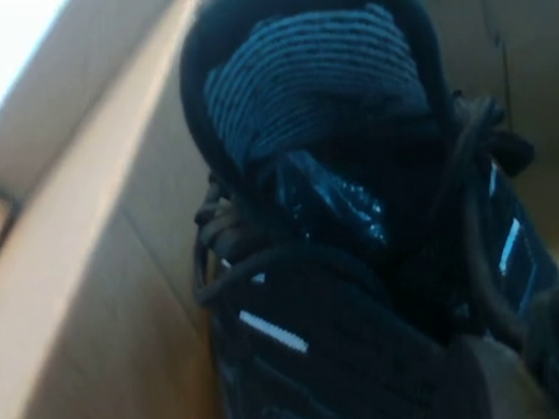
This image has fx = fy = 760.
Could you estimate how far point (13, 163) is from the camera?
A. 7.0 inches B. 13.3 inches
B. 13.3 inches
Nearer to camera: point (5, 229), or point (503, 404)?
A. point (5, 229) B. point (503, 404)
B. point (503, 404)
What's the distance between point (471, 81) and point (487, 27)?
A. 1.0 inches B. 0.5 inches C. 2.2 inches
A. 1.0 inches
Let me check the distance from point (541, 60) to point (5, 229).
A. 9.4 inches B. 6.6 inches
A. 9.4 inches
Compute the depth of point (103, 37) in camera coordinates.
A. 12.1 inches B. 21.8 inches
A. 12.1 inches
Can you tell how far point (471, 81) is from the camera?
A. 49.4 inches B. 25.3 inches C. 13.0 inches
C. 13.0 inches
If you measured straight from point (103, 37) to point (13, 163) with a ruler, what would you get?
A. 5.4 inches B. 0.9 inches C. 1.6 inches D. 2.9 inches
D. 2.9 inches
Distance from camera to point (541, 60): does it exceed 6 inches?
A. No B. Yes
B. Yes
